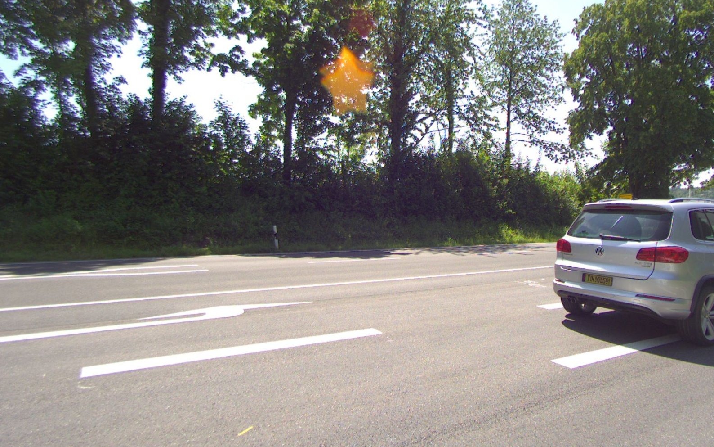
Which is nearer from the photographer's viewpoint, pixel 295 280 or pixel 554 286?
pixel 554 286

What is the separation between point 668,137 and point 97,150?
106 feet

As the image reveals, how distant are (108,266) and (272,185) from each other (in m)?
11.1

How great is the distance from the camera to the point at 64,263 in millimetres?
10814

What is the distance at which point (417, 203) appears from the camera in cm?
2445

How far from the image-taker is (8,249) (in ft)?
41.4

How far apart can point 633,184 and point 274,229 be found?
29.2 meters

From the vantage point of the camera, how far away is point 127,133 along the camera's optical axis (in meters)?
18.1

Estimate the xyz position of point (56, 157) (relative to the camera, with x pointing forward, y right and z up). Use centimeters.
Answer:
(1669, -1098, 234)

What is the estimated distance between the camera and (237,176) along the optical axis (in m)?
20.8

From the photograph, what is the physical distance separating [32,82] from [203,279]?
1267cm

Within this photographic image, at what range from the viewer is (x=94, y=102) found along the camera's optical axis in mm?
18168

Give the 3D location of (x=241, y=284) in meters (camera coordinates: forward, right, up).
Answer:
(8.13, -2.07, -1.05)

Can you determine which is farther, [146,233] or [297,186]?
[297,186]

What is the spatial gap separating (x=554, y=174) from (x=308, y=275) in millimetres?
29263

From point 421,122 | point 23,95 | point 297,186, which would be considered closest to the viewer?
point 23,95

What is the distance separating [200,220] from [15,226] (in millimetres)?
5732

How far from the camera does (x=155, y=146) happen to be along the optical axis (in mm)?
18225

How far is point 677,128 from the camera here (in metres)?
28.0

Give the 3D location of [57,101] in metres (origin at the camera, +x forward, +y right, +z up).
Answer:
(17.86, -11.75, 4.61)

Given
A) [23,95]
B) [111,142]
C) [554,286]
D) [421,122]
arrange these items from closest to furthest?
1. [554,286]
2. [23,95]
3. [111,142]
4. [421,122]

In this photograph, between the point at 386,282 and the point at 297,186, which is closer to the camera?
the point at 386,282

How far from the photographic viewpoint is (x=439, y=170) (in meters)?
26.1
